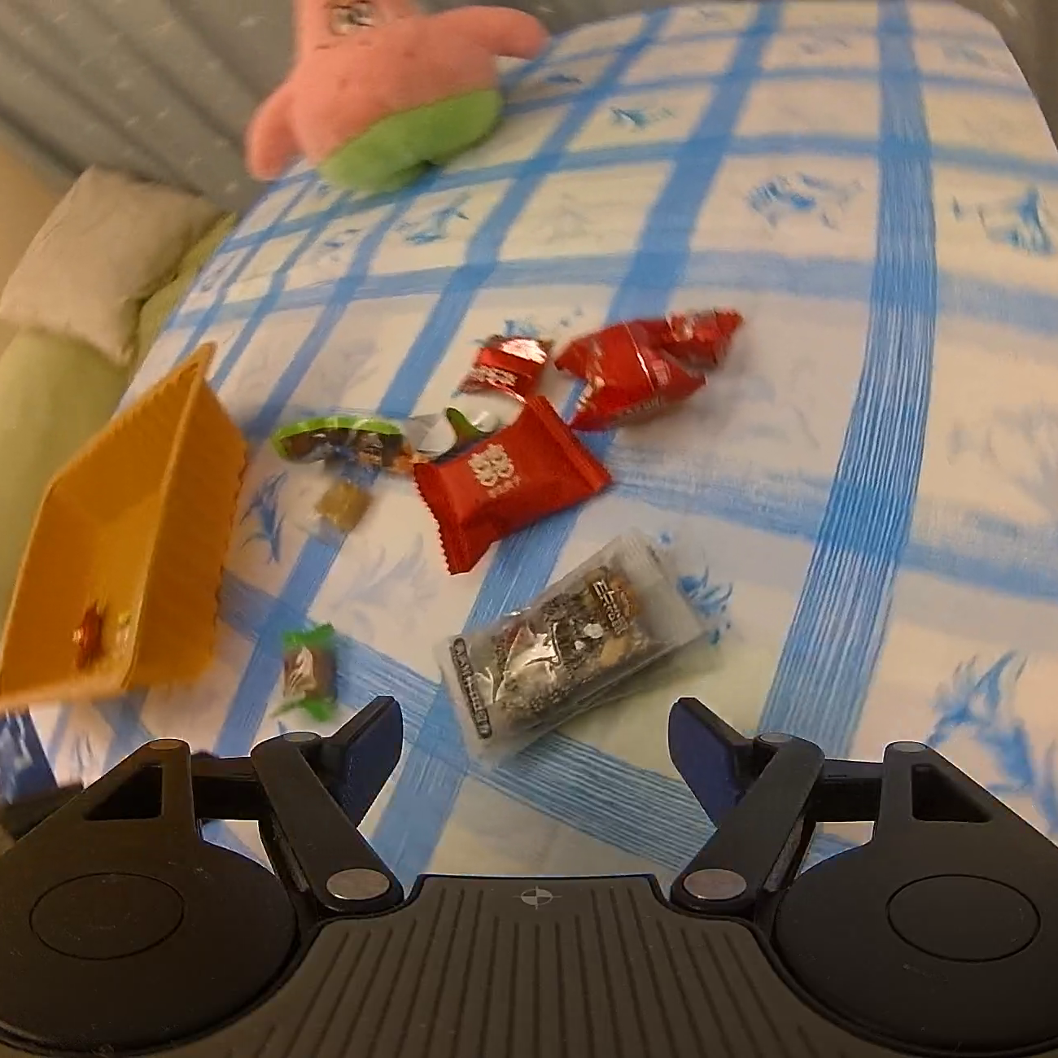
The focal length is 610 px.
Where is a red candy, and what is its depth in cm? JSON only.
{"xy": [530, 472], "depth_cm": 22.3}
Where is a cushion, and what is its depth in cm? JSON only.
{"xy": [114, 240], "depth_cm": 93.4}
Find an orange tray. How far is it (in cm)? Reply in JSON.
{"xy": [132, 531], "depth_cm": 41.4}
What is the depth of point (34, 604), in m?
0.38
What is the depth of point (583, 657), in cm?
18.7
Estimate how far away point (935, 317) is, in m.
0.19
